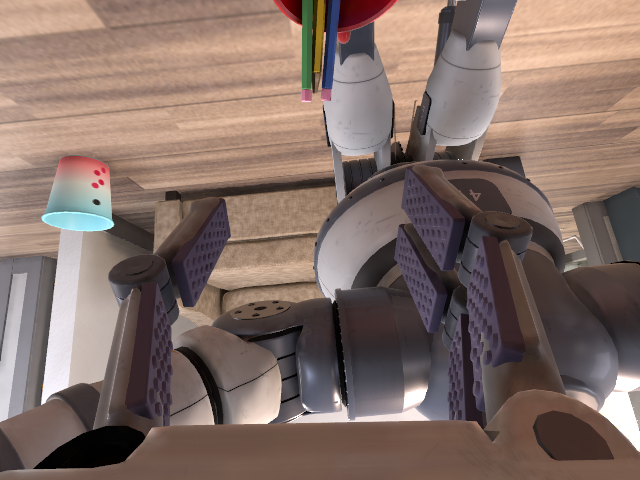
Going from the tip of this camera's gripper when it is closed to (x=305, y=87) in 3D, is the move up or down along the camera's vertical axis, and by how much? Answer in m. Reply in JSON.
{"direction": "up", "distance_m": 0.105}

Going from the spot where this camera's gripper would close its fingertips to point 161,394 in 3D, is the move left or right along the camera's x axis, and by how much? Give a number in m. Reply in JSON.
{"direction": "left", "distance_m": 0.031}

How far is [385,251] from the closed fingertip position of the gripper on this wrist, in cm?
23.4

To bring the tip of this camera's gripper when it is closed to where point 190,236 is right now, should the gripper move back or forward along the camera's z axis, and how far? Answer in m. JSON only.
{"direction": "back", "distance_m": 0.022}

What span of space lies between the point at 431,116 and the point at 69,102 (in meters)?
1.157

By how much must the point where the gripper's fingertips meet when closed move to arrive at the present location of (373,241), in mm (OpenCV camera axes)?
(61, 5, 235)

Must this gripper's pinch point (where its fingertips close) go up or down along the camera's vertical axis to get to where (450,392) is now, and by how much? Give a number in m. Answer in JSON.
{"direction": "down", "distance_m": 0.044}

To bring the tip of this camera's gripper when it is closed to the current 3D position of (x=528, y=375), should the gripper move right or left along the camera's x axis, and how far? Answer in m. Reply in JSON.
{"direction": "right", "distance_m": 0.035}

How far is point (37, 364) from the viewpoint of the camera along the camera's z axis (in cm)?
253.9

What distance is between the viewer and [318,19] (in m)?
0.225

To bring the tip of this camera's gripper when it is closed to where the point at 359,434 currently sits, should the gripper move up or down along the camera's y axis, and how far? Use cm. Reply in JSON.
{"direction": "down", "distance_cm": 2.7}

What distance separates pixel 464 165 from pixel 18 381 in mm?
3357

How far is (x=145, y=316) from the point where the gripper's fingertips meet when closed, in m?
0.069

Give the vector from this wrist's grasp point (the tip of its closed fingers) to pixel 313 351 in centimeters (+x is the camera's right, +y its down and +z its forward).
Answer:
(-0.3, 9.5, 14.3)

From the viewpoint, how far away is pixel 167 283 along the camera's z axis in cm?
9.6

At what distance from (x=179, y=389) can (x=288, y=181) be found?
63.53 inches

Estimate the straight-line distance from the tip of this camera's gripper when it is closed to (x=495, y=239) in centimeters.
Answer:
6.7

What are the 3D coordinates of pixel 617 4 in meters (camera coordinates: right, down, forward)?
(0.813, -0.643, 0.902)

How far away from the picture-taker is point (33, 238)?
2275 mm

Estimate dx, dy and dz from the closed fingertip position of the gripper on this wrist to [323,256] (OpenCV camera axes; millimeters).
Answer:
(7, 25, 307)
